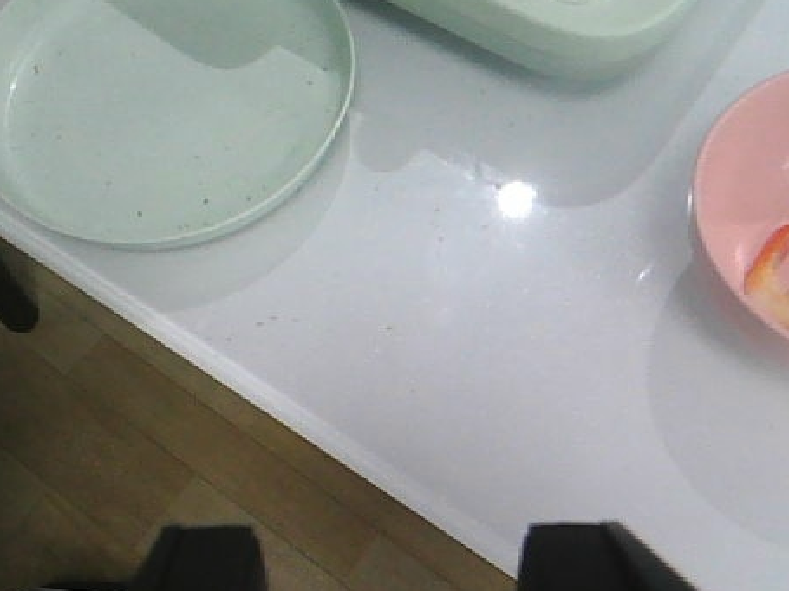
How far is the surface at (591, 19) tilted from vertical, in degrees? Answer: approx. 83 deg
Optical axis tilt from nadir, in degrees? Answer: approx. 27 deg
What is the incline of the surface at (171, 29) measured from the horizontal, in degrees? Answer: approx. 1 deg
